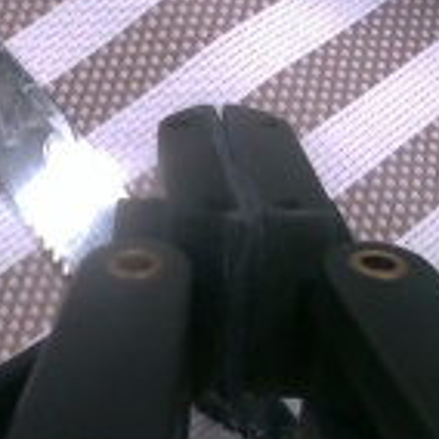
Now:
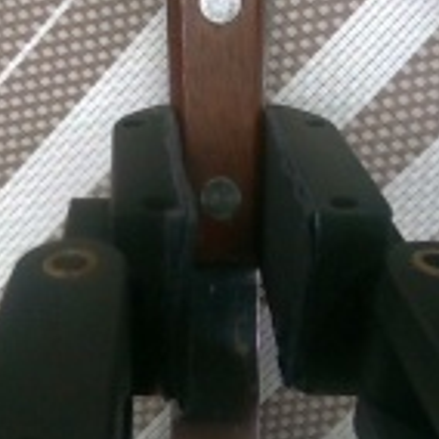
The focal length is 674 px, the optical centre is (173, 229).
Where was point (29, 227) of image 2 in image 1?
out of view
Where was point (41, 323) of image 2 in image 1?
on the gripper
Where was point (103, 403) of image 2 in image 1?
on the gripper
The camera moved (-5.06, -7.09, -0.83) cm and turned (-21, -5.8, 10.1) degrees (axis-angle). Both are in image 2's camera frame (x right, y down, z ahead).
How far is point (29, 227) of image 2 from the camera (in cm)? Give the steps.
Same point in image 1: out of view, so can't triangulate
Depth ≈ 11.1 cm
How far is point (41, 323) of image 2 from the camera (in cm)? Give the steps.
Same point in image 1: it moves with the camera, so can't triangulate
Depth ≈ 6.8 cm
